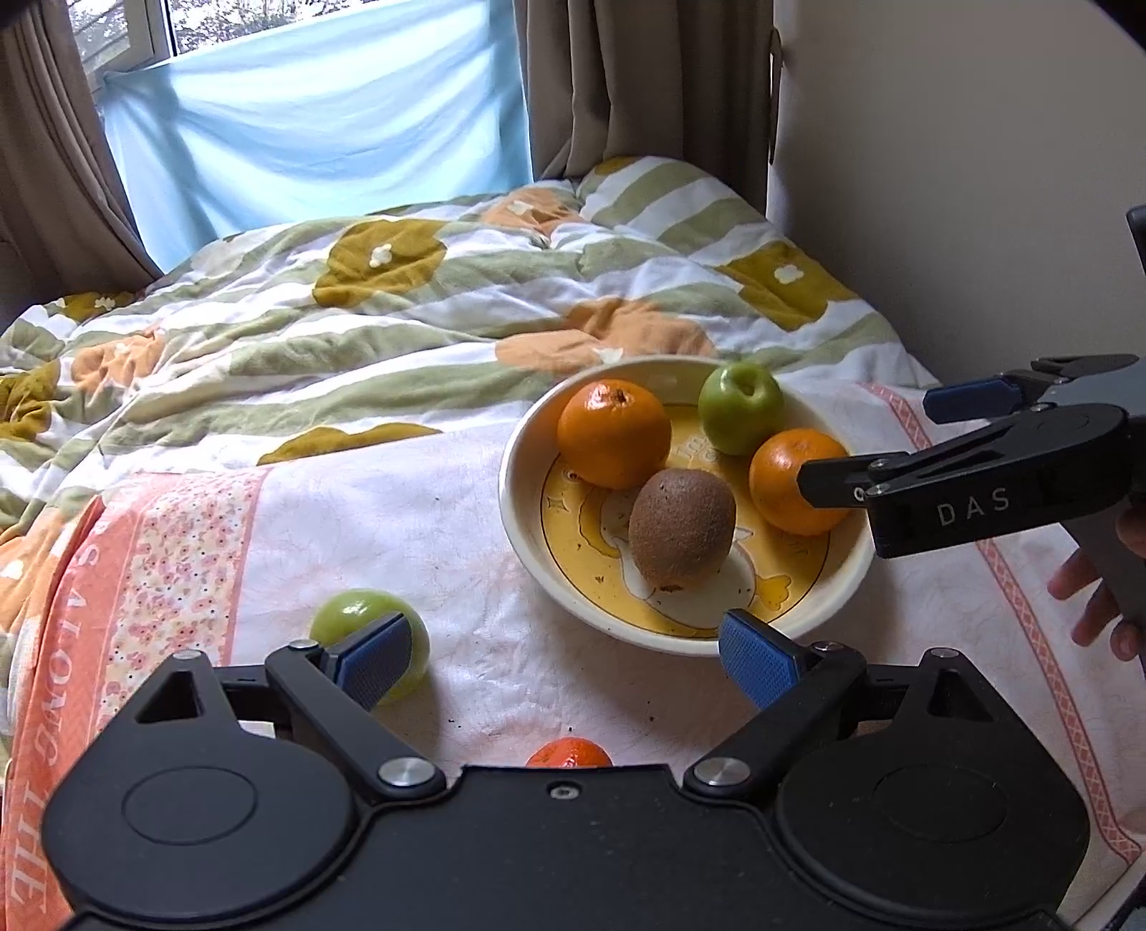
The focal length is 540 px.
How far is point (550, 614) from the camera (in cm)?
25.8
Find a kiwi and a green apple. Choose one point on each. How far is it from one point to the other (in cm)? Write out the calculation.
Kiwi: pixel (682, 525), depth ≈ 23.3 cm
Green apple: pixel (742, 399), depth ≈ 27.8 cm
Offset across the image ≈ 8.0 cm
Depth offset = 27.8 - 23.3 = 4.5 cm
Distance = √(offset across the image² + depth offset²) = √(8.0² + 4.5²) = 9.2 cm
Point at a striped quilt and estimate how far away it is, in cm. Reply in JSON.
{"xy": [316, 337], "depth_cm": 72.2}
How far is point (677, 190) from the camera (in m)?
0.906
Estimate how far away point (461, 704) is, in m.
0.229
